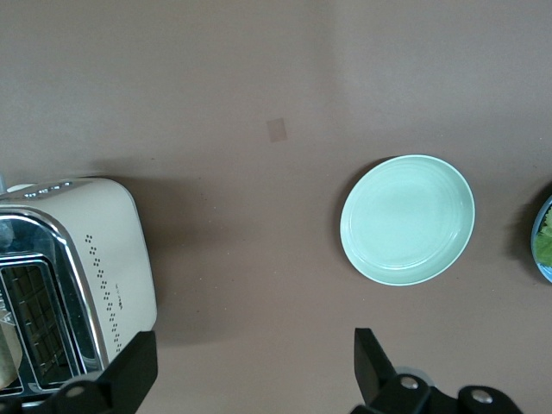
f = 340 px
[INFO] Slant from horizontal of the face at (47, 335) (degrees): 85
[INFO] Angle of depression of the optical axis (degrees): 75
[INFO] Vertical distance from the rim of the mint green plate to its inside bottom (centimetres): 1.6
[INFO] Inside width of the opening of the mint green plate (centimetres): 18.7
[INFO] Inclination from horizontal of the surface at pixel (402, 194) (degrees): 2
